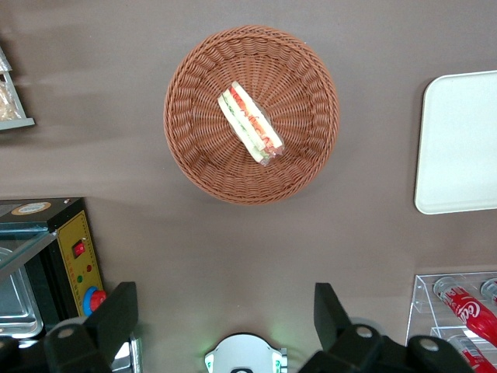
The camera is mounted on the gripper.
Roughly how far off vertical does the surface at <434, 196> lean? around 89 deg
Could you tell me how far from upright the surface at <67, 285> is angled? around 9 deg
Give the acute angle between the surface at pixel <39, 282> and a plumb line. around 88 deg
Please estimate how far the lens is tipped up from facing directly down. around 18 deg
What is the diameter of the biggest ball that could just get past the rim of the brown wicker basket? around 27.3 centimeters
